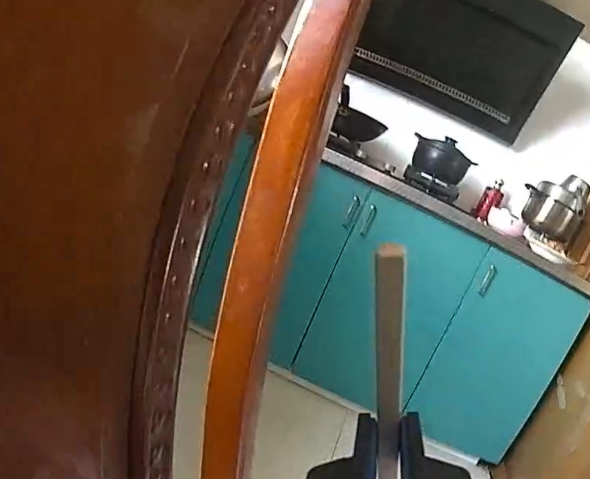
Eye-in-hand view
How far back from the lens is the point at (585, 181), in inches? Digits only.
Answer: 62.6
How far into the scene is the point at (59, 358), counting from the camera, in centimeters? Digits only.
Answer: 12.6
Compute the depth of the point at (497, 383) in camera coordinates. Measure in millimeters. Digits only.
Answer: 1411
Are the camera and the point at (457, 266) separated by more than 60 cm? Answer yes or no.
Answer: yes
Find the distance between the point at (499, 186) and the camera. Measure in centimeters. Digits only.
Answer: 174.3
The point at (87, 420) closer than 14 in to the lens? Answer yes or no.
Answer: yes
